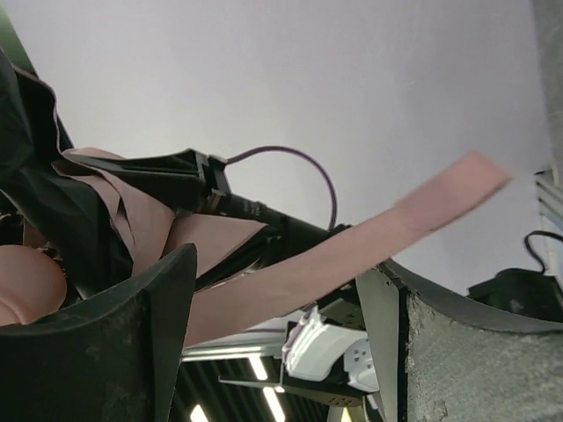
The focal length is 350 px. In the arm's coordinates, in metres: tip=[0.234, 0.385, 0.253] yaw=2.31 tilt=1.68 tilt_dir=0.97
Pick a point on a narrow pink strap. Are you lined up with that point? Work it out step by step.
Narrow pink strap: at (335, 258)
Going straight down, the gripper lands at: (410, 231)
Error right in the picture ≈ -0.002 m
Error up in the picture ≈ 0.008 m (measured in the arm's xy plane; from this camera angle, the point appears below the landing spot)
Picture right, in the arm's axes = (cos(yaw), sin(yaw)) = (cos(2.31), sin(2.31)) = (-0.674, 0.739)
Picture up, in the arm's axes = (-sin(yaw), cos(yaw)) = (-0.739, -0.674)
Move = error right × picture right + error up × picture up = -0.002 × (-0.674, 0.739) + 0.008 × (-0.739, -0.674) = (-0.005, -0.007) m
Goal = tip + move = (0.234, 0.385) + (-0.005, -0.007) = (0.229, 0.378) m
Length of the move = √((-0.005)² + (-0.007)²) = 0.009 m
Lined up (within 0.02 m)? 0.009 < 0.02, so yes
